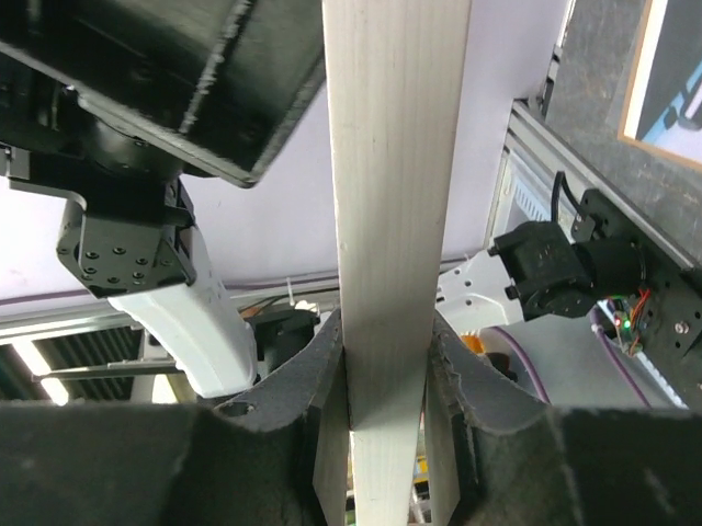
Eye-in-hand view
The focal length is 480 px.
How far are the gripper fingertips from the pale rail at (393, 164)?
About 0.08m
